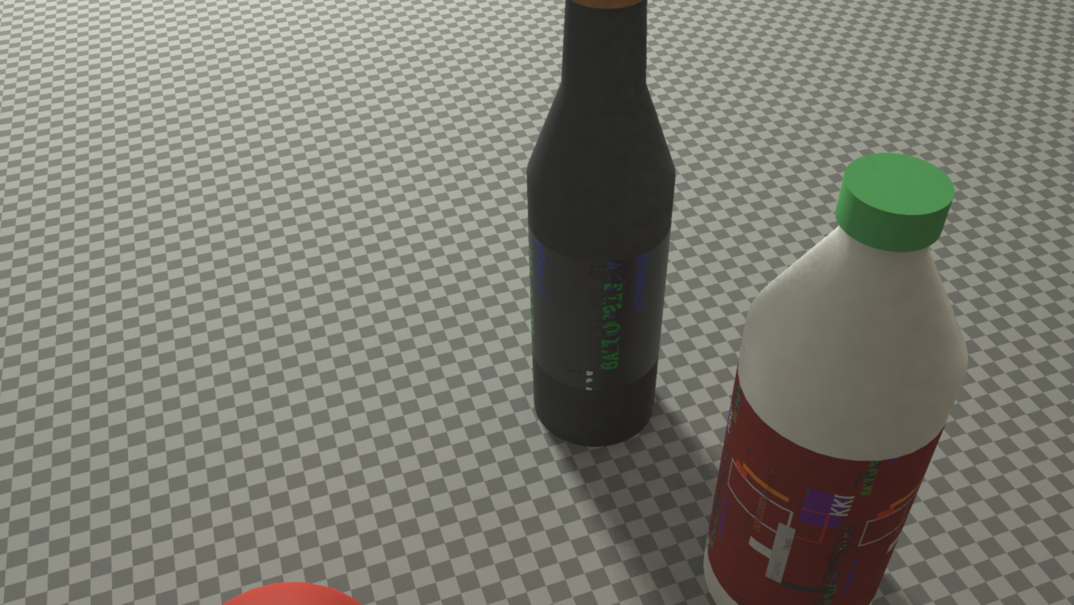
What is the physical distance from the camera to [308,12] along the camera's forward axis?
0.803m

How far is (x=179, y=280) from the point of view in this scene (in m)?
0.553

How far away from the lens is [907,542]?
41.6 cm

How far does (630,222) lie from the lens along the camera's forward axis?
14.51 inches

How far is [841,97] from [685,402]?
1.055ft

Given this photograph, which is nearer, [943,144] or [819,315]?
[819,315]

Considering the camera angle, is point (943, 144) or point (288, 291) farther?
point (943, 144)

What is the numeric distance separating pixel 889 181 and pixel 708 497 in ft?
0.675

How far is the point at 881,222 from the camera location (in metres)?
0.264

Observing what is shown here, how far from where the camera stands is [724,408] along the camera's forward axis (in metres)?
0.474

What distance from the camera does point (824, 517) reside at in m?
0.321

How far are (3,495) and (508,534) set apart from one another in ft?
0.772

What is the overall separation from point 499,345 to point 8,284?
29.0 centimetres

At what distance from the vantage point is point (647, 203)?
36.7 centimetres

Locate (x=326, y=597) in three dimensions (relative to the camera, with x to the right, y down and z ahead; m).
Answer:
(-0.072, 0.101, 0.328)

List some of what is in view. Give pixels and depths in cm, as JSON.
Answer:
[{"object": "bottle", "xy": [838, 398], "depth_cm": 28.7}]

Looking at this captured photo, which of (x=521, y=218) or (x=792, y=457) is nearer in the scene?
(x=792, y=457)

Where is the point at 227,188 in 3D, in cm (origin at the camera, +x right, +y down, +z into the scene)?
(-20.0, -7.4, 61.9)
